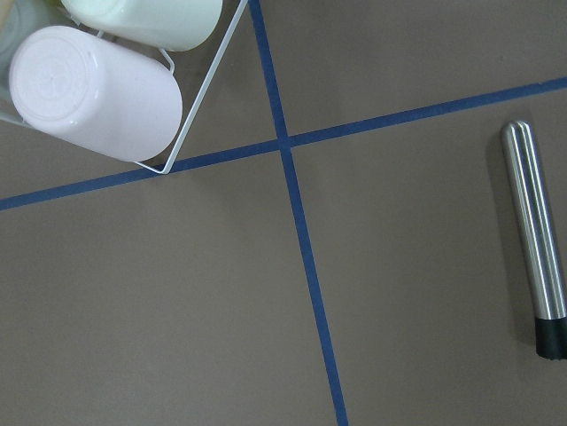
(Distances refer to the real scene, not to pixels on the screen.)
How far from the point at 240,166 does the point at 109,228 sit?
0.440 feet

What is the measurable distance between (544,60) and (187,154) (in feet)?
1.082

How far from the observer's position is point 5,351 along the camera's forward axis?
387 mm

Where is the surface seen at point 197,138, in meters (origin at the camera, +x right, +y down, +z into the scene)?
(-0.079, -0.070, 0.375)

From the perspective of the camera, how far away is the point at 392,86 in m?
0.368

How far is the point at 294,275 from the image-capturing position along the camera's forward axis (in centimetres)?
37.7

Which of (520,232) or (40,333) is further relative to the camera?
(40,333)

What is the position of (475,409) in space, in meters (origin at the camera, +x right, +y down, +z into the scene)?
(0.176, 0.178, 0.378)

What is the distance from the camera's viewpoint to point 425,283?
37.4 cm

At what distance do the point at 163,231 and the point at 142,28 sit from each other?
7.37 inches

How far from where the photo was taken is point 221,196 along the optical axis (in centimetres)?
37.6

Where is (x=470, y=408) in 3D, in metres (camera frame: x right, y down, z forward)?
(0.172, 0.178, 0.378)

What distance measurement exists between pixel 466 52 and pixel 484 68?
21 mm

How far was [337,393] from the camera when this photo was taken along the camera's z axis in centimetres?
38.1

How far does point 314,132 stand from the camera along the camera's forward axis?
37.2cm

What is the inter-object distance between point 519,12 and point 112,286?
0.442 metres

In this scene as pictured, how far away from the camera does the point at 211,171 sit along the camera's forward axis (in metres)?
0.376

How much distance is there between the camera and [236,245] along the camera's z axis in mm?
378

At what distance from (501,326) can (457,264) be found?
7.0 centimetres

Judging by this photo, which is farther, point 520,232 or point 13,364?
point 13,364
